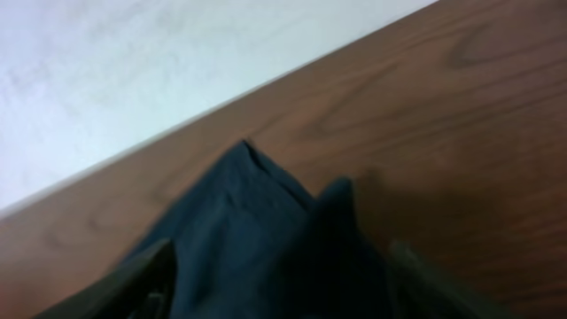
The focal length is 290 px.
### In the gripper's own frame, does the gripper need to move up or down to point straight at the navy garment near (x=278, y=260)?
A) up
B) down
B

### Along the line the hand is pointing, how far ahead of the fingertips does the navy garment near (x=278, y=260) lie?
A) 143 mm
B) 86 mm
B

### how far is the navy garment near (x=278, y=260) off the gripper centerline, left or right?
left: 2 mm

